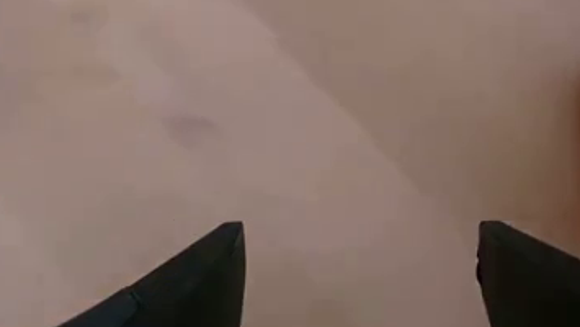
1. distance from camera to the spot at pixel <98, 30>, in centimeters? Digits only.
16.4
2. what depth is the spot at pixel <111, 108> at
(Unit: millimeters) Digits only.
159
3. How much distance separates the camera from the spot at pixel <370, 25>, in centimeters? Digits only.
17.9
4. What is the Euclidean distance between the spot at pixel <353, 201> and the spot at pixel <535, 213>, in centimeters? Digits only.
6.1
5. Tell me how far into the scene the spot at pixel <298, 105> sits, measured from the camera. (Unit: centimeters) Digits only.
16.8
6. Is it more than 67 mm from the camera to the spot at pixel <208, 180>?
Yes
